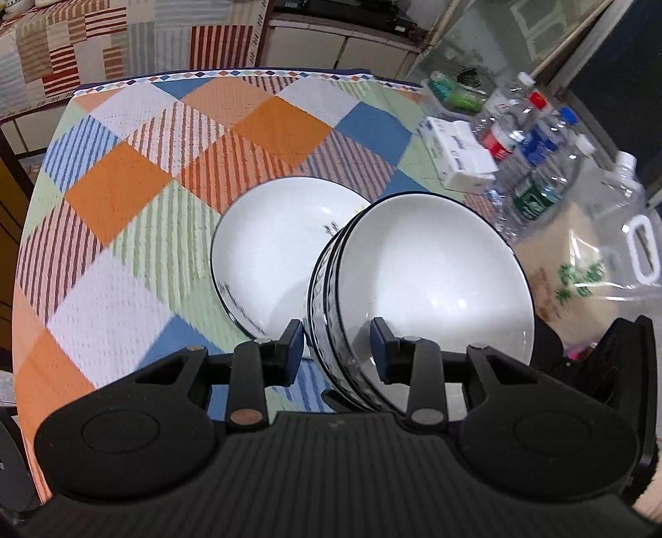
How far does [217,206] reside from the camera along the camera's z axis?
1.163 feet

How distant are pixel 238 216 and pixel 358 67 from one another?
1.334m

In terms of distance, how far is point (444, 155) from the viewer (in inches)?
18.62

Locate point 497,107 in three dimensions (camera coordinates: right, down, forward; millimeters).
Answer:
(300, -274, 466)

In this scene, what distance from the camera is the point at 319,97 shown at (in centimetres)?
51.2

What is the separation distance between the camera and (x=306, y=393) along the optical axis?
28.8 centimetres

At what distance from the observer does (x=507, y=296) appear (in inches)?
6.21

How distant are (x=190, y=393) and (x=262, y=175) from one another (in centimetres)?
36.2

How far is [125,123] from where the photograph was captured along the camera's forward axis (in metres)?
0.367

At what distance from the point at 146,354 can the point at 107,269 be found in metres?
0.109

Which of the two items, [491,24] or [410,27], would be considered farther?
[410,27]

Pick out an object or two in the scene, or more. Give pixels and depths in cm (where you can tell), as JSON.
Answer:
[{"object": "plates", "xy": [269, 256], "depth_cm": 32.0}, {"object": "counter", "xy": [124, 185], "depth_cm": 32.6}, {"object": "clear bag", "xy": [600, 264]}]

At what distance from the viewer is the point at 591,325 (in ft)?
1.038

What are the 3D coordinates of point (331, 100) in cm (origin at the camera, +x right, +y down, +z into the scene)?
(-0.6, -28.6, 51.9)

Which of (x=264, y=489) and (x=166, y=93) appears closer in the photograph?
(x=264, y=489)

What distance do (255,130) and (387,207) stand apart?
34.4 cm

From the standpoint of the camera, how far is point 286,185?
1.104 ft
